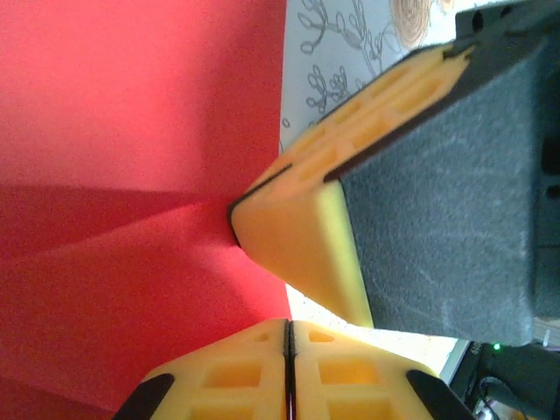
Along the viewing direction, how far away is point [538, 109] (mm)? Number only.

49

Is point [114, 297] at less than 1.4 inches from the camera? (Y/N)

N

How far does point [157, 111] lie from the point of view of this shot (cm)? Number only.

7.3

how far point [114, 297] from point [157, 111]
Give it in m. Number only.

0.041

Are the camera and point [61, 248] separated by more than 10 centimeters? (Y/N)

N

